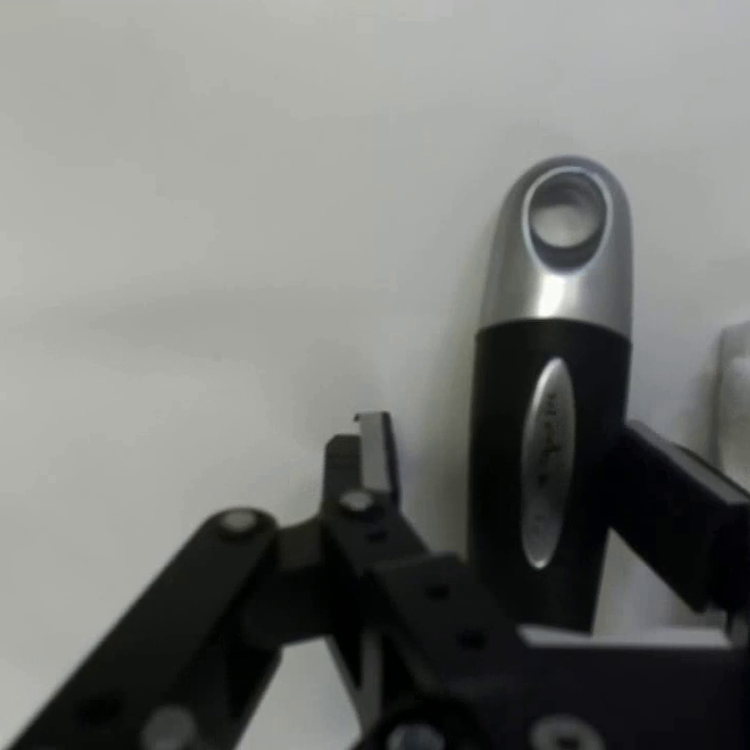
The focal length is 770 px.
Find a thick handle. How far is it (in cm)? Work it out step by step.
Position in the image: (552, 363)
Edge pixels: (470, 467), (593, 476)
Size in pixels = sqrt((593 - 470)^2 + (476 - 467)^2) = 123 px
Real size ≈ 2.4 cm
Depth = focal length * real size / size in pixels = 770 * 2.4 / 123 = 15.0 cm
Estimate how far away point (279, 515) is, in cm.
18.3
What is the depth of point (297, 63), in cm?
16.9
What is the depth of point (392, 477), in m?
0.143
